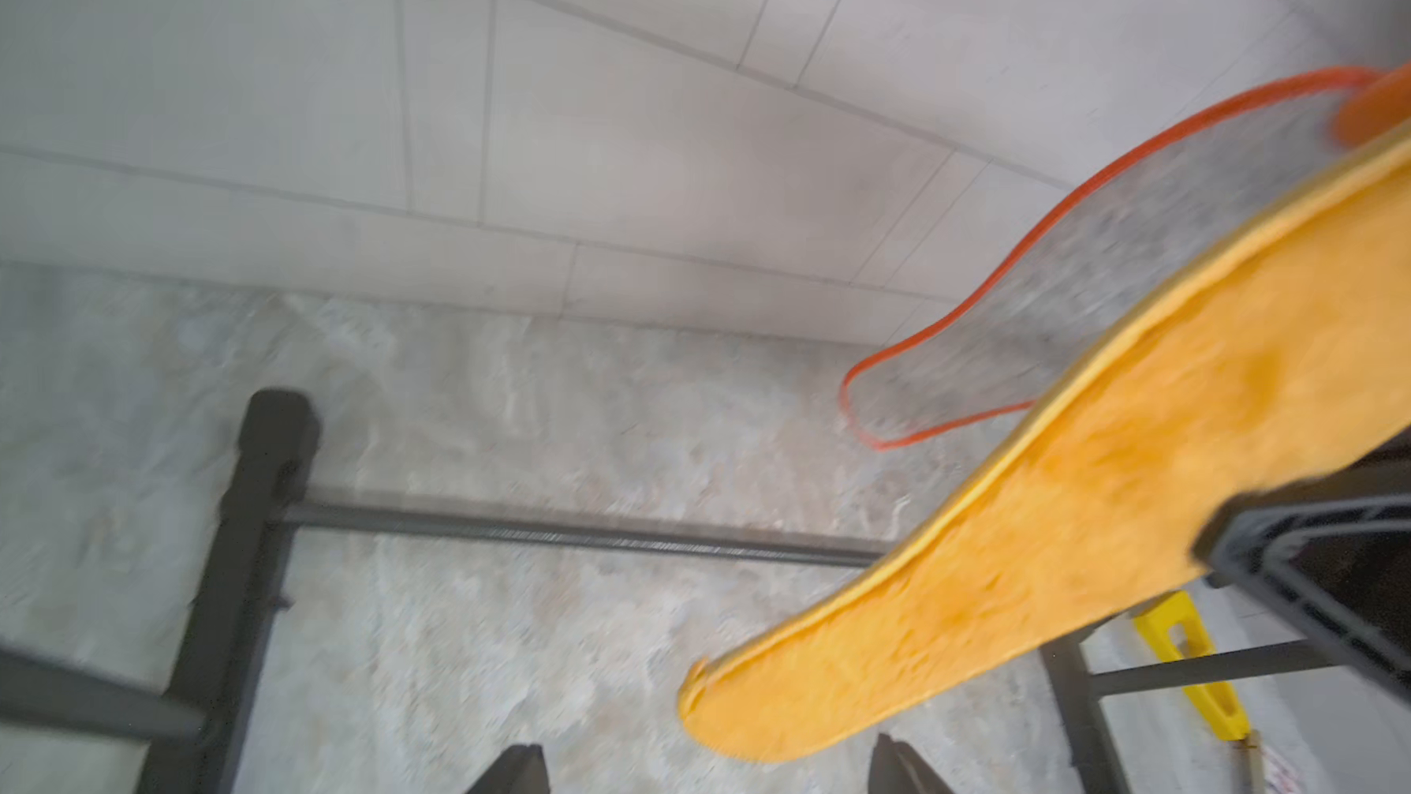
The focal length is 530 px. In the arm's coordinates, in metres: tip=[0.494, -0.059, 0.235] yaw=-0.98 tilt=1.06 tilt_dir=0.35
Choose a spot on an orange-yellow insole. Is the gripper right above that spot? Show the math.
Orange-yellow insole: pixel (1319, 329)
Where the gripper would land: (541, 788)
Gap right in the picture ≈ 0.106 m
Gap up in the picture ≈ 0.072 m
Picture right, in the arm's axes = (cos(yaw), sin(yaw)) = (cos(-0.98), sin(-0.98)) = (0.557, -0.830)
Picture up, in the arm's axes = (-sin(yaw), cos(yaw)) = (0.830, 0.557)
Move = gap right × picture right + gap up × picture up = 0.106 × (0.557, -0.830) + 0.072 × (0.830, 0.557) = (0.119, -0.048) m
Target = tip + move = (0.494, -0.059) + (0.119, -0.048) = (0.613, -0.107) m
Length of the move = √(0.119² + (-0.048)²) = 0.128 m
Lined up (within 0.02 m)? 0.128 ≥ 0.02, so no
